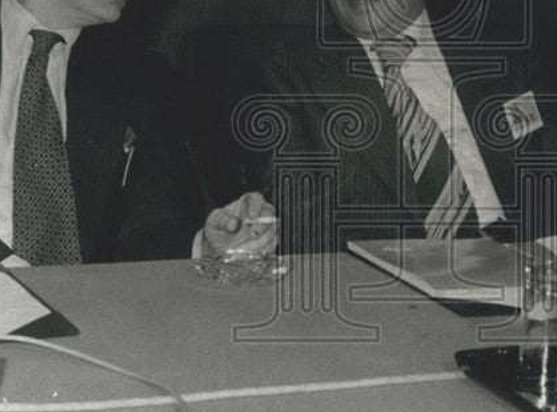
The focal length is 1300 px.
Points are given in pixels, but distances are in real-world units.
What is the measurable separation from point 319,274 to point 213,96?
3.10 ft

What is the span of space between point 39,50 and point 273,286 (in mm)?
948

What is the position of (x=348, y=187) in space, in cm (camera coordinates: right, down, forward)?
(12, -3, 218)

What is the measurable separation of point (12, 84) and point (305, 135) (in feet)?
1.72

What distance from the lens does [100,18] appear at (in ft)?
8.11

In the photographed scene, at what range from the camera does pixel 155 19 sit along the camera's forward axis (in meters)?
3.05

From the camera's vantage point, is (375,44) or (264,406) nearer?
(264,406)

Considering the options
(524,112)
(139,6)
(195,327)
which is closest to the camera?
(195,327)

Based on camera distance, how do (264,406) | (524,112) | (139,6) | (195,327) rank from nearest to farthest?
(264,406), (195,327), (524,112), (139,6)

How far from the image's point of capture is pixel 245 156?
94.7 inches

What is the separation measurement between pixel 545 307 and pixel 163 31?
2009 mm

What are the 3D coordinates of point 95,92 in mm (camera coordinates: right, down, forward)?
(-335, -210, 2433)

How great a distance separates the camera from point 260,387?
1.17m

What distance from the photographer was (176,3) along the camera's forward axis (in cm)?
304

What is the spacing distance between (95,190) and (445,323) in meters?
1.14

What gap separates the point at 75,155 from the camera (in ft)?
7.73

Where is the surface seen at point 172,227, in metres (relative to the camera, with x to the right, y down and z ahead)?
(-0.17, 0.03, 2.20)

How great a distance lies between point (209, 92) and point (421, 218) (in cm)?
51

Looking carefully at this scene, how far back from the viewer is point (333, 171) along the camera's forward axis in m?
2.18

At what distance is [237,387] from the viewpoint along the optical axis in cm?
118

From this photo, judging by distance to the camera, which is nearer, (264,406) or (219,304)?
(264,406)

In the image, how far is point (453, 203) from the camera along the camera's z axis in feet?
7.43

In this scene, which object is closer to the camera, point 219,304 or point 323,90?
point 219,304
